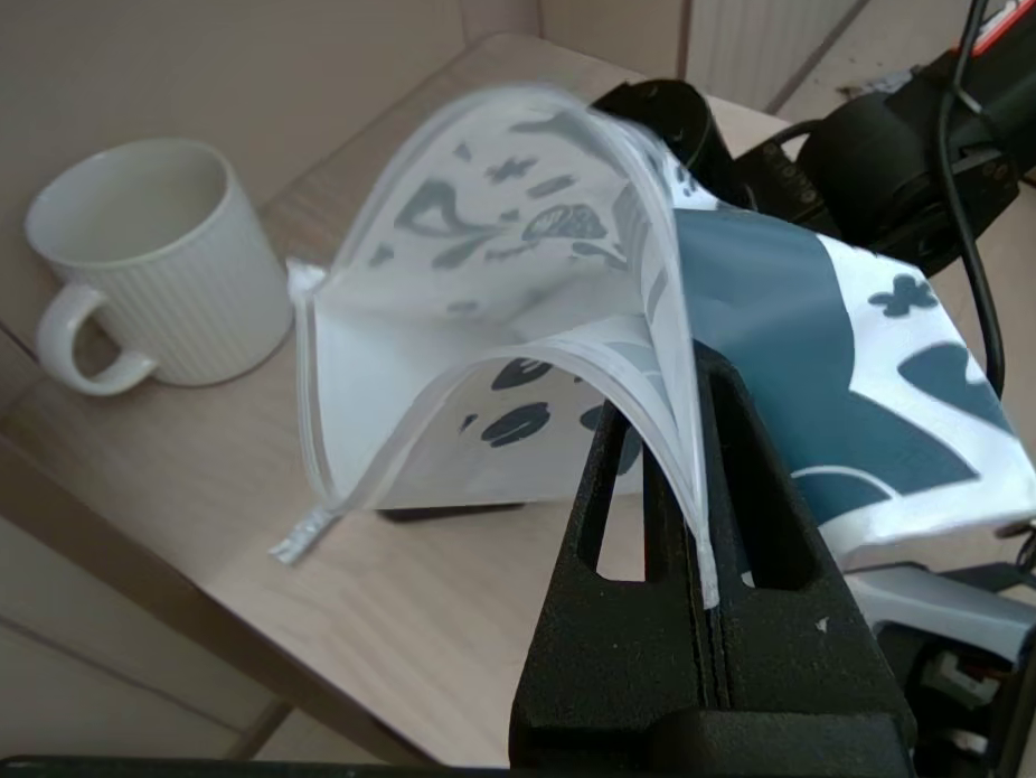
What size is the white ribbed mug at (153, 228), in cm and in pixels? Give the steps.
Actual size ~ 13.0 cm
Opposite edges: (144, 140), (170, 383)
Apparent size = sqrt((170 - 144)**2 + (383 - 140)**2) = 244 px
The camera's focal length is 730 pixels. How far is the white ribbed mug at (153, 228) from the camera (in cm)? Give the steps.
Distance from the camera = focal length * actual size / apparent size = 730 * 13.0 / 244 = 38.9 cm
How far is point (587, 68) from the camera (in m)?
0.591
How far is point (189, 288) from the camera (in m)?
0.352
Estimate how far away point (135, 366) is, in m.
0.369
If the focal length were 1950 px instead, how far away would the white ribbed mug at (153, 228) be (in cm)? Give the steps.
Distance from the camera = focal length * actual size / apparent size = 1950 * 13.0 / 244 = 103.9 cm
